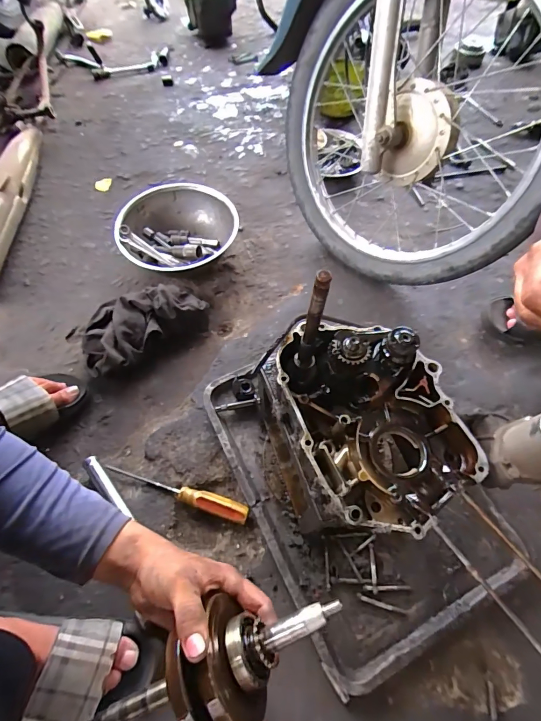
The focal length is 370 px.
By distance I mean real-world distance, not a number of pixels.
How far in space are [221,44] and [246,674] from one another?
1.793m

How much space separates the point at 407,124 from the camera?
639mm

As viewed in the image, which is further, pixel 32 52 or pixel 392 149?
pixel 32 52

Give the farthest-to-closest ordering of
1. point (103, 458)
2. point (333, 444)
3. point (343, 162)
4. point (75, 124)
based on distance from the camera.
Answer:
point (75, 124) > point (343, 162) > point (103, 458) > point (333, 444)

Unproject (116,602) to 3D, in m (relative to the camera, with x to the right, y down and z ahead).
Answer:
(-0.219, 0.344, 0.527)

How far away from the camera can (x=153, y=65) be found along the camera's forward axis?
50.22 inches

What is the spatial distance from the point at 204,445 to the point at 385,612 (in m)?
0.368

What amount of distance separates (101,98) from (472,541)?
5.050 ft

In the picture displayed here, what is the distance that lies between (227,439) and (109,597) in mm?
277

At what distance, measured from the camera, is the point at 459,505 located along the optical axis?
0.584 metres

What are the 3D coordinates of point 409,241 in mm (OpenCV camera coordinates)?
(347, -298, 925)

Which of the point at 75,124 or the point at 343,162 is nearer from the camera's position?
the point at 343,162

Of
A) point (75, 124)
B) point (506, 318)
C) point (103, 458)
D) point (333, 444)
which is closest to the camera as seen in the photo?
point (333, 444)

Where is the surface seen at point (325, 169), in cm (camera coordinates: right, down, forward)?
(15.2, -52.4, 101.7)

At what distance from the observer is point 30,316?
784 millimetres

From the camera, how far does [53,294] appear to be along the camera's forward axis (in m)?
0.838

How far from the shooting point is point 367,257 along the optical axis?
0.819 m

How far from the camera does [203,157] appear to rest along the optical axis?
1070 millimetres

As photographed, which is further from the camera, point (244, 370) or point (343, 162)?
point (343, 162)

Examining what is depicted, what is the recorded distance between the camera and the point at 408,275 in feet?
2.480

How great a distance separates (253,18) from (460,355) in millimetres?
1618

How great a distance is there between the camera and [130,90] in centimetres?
125.3

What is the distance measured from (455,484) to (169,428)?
46.4 cm
